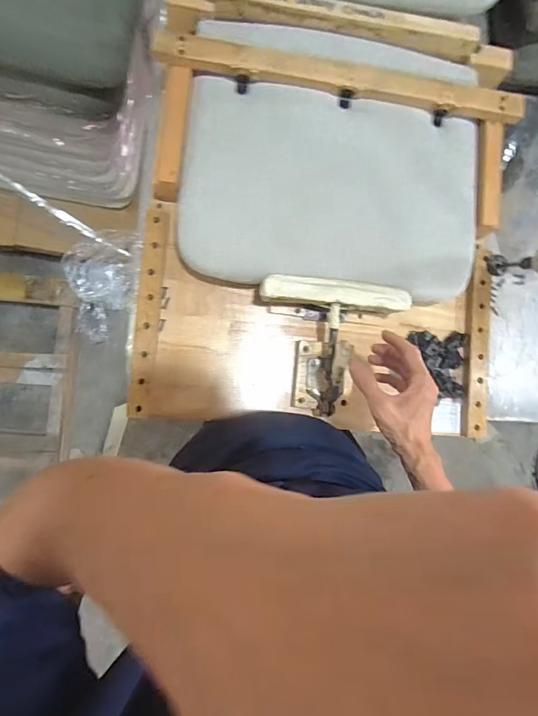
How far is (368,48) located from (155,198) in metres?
0.396

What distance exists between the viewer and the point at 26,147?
0.976m

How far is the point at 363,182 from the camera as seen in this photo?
0.580 meters

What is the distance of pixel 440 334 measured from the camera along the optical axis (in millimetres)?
635

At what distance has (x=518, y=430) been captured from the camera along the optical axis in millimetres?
1401

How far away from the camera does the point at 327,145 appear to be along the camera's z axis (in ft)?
1.891

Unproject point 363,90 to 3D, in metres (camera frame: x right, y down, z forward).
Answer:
(0.137, -0.390, 0.581)

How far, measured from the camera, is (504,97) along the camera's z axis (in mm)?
583

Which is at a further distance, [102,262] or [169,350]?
[102,262]

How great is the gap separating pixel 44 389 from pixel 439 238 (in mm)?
1206

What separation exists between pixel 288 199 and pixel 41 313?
1071 millimetres

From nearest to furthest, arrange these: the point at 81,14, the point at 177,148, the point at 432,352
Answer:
the point at 177,148
the point at 432,352
the point at 81,14

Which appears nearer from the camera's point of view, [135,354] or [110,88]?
[135,354]

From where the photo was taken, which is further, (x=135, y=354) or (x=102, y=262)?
(x=102, y=262)

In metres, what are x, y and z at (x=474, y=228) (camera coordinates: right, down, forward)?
(0.313, -0.198, 0.607)

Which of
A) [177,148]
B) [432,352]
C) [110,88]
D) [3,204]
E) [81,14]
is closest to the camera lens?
[177,148]

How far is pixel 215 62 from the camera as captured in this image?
0.541m

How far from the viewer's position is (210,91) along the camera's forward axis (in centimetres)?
56.2

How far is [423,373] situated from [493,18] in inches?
26.25

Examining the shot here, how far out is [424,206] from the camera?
1.926 feet

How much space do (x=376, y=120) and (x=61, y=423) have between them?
3.707 feet

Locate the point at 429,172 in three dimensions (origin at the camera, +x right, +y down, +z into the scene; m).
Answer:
(0.240, -0.278, 0.597)

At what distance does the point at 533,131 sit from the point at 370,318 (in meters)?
0.444
